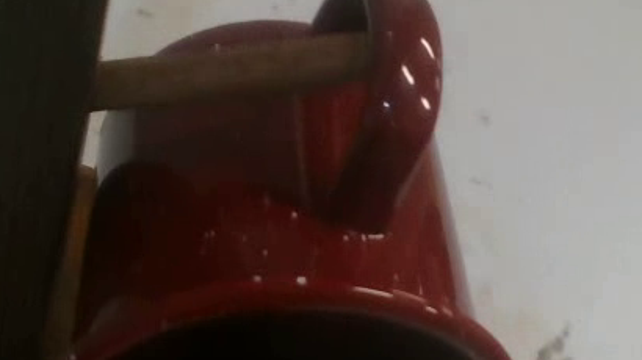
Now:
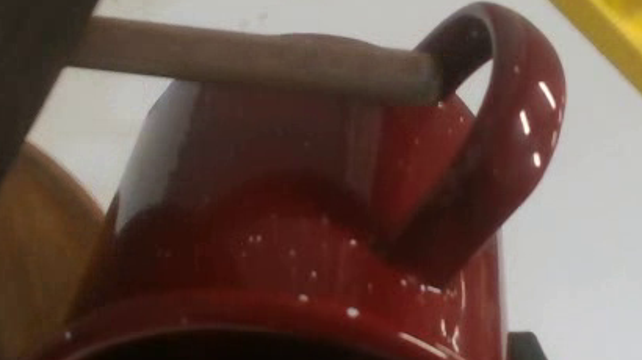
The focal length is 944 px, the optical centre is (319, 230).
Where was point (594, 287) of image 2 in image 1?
out of view
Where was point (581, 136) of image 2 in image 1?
[638, 37]
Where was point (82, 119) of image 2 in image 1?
hidden
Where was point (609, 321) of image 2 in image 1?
out of view
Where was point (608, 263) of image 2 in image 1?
out of view
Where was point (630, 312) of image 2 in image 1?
out of view
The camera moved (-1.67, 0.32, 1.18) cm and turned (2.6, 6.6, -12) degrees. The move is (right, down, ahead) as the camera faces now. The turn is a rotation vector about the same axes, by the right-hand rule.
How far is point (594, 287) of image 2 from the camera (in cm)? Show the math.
In image 1: out of view, so can't triangulate
Depth: about 46.0 cm
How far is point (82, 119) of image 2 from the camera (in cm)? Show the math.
In image 1: hidden, so can't triangulate
Depth: about 34.4 cm
